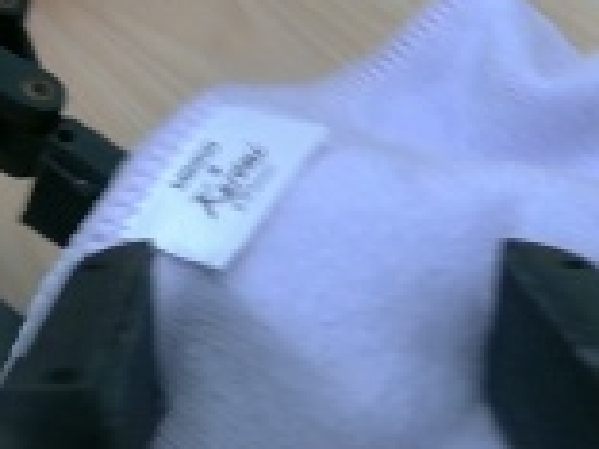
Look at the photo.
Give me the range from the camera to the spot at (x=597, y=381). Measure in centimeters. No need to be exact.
7 cm

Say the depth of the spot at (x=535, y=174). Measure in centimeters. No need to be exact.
12 cm

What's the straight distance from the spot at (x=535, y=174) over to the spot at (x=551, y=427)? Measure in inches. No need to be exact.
2 in

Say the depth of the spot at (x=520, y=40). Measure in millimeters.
172 mm

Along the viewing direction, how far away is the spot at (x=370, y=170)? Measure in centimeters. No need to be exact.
11 cm

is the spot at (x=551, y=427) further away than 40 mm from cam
yep

